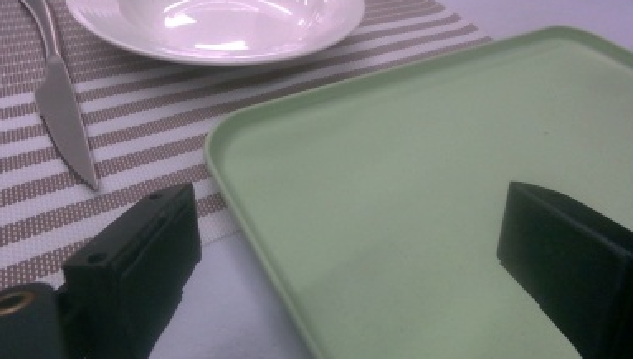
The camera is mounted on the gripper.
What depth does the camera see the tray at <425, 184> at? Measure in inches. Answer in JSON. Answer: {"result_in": 7.9}
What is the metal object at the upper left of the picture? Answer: A knife
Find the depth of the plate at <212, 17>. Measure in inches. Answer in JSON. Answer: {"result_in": 11.3}
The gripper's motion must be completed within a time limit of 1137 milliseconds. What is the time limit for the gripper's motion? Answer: 1137 milliseconds
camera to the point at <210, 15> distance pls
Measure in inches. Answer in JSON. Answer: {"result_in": 11.4}
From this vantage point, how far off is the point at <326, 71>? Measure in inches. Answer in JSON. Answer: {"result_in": 10.5}
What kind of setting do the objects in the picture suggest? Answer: A dining place setting
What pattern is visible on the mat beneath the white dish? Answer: Brown and white stripes
